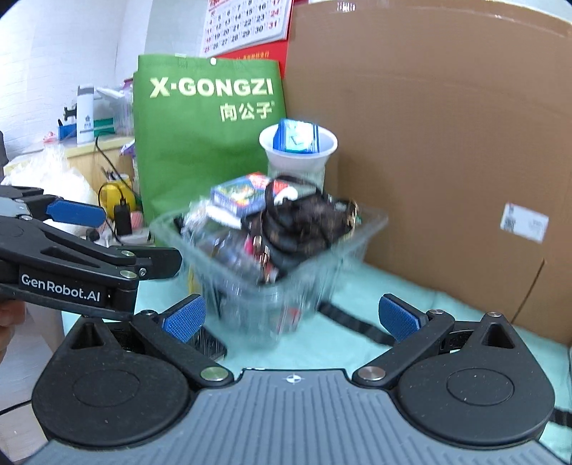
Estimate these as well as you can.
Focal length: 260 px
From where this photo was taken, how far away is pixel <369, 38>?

Approx. 35 cm

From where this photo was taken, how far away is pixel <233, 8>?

Approx. 50 cm

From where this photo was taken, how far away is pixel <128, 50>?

Approx. 106 cm

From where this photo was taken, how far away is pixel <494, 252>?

Approx. 33 cm

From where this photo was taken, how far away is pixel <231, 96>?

Approx. 43 cm

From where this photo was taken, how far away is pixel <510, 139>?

Approx. 27 cm

